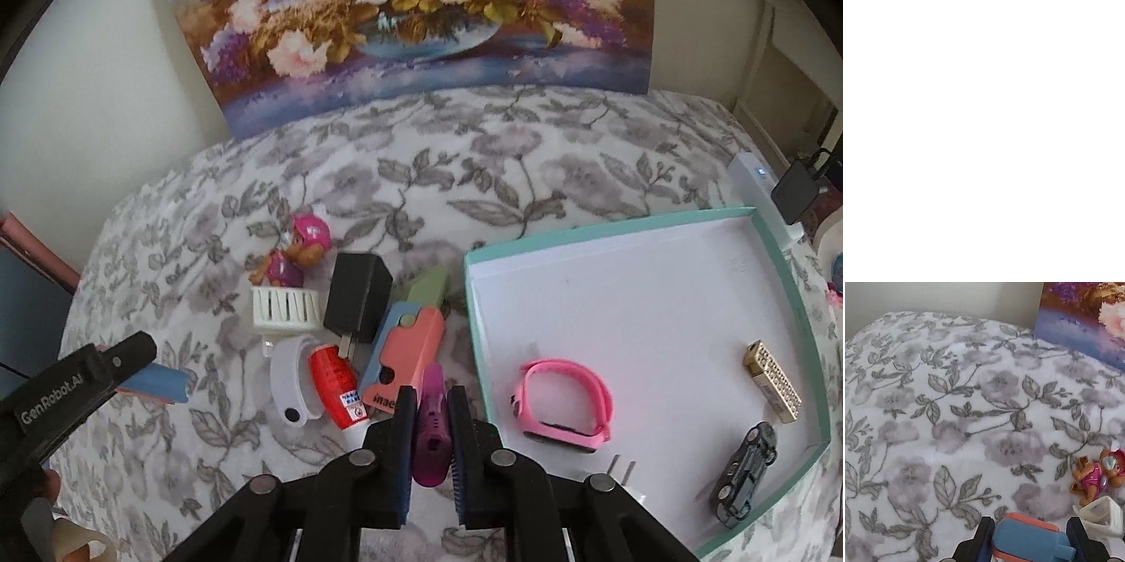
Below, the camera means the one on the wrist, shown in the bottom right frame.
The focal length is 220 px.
Order the orange-and-blue toy knife at column 1029, row 544 and point column 1059, row 402 by distance to the camera: which is closest?
That's the orange-and-blue toy knife at column 1029, row 544.
Of point column 1119, row 521 and point column 1080, row 504, which sits deeper in the scene?
Point column 1080, row 504, it's more distant.
Could you check which is nearer to the camera, point column 1014, row 347 or point column 1015, row 324?
Going with point column 1014, row 347.
From where this photo was taken, how far away is point column 986, row 397?
That's 32.2 cm.
Are the camera and point column 863, row 338 separated by more than 27 cm? True or false?
True.
